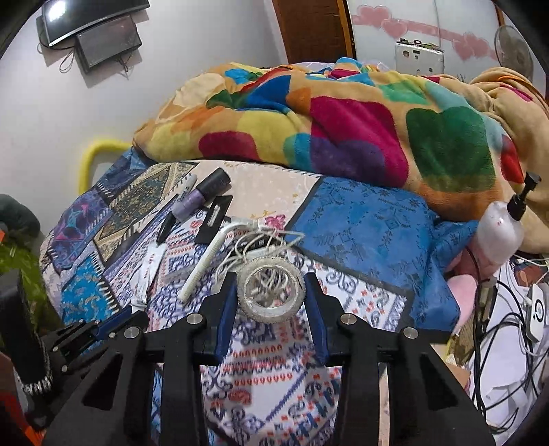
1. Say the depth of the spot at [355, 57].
about 125.8 cm
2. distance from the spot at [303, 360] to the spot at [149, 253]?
about 21.7 cm
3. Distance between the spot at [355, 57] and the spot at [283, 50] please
about 114.4 cm
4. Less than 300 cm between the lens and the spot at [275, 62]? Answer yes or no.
yes
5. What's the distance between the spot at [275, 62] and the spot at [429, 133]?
about 262.2 cm
